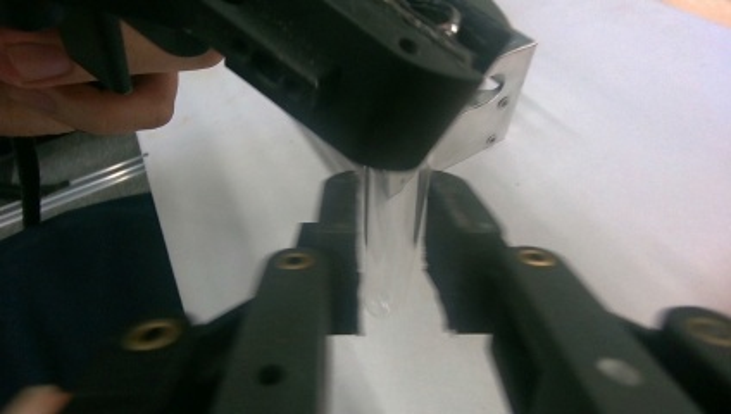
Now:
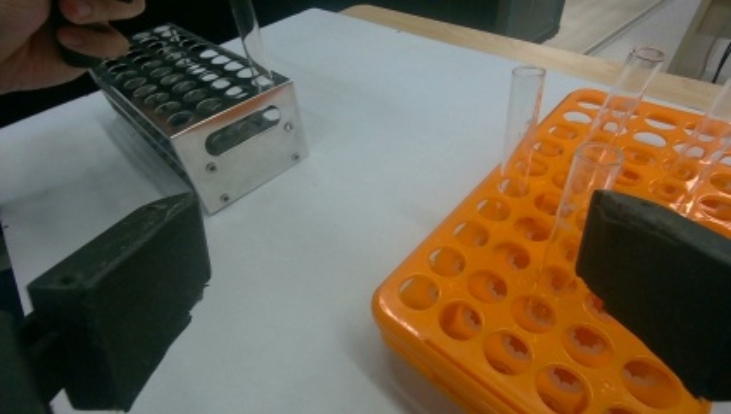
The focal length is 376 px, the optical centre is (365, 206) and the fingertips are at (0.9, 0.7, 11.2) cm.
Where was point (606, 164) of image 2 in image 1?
out of view
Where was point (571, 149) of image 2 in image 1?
out of view
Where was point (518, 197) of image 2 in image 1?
out of view
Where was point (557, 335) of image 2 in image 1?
out of view
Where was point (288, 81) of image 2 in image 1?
[531, 44]
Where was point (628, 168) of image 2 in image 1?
out of view
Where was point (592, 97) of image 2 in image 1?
out of view
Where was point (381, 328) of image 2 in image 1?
out of view
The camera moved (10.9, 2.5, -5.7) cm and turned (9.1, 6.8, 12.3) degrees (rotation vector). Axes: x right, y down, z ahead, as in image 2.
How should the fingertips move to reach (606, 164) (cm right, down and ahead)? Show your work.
Match in image 1: out of view, so can't triangulate
Depth ≈ 12.7 cm
Right of the camera = (x − centre x) × depth / focal length = (606 − 365) × 12.7 / 376 = 8.1 cm
Down from the camera = (y − centre y) × depth / focal length = (164 − 206) × 12.7 / 376 = -1.4 cm
Offset = (right, down, depth) − fingertips = (8.1, -1.4, 12.7) − (0.9, 0.7, 11.2) = (7.2, -2.1, 1.5) cm
Would the fingertips close on that exact spot? no
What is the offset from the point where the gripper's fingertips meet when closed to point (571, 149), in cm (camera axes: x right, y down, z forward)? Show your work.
Match in image 1: out of view, so can't triangulate
Depth ≈ 23.3 cm
Right of the camera ≈ 12.9 cm
Down from the camera ≈ -3.6 cm
Offset = (right, down, depth) − fingertips = (12.9, -3.6, 23.3) − (0.9, 0.7, 11.2) = (12.0, -4.3, 12.1) cm
Would the fingertips close on that exact spot? no
